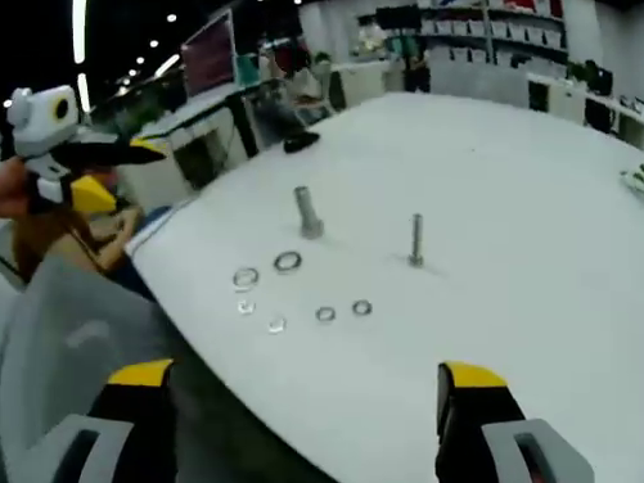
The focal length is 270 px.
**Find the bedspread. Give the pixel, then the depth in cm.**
not in the image

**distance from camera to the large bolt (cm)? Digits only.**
33.6

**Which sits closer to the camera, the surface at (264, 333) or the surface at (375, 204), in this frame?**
surface at (264, 333)

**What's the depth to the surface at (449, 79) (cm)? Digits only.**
88.8

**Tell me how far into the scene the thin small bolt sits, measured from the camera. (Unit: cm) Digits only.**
27.3

